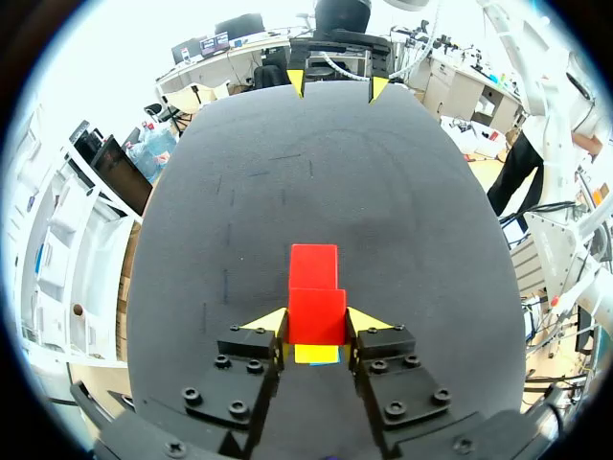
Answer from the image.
Tell me the distance between the camera and the red cube seen at <316, 308>. Measure in inches. Leave out the unit.
Answer: 3.9
Could you estimate how much farther the spot at <407, 91> is from the camera than the spot at <220, 213> in inches? Leave out the unit.
Answer: 7.3
How far away from the viewer does the spot at <329, 339> sit in inches? Leave out the unit.
Answer: 3.7
Not the pixel distance, the real one: how far is the red cube seen at <316, 308> from the spot at <397, 362> in inches? Leave out the unit.
Answer: 2.0
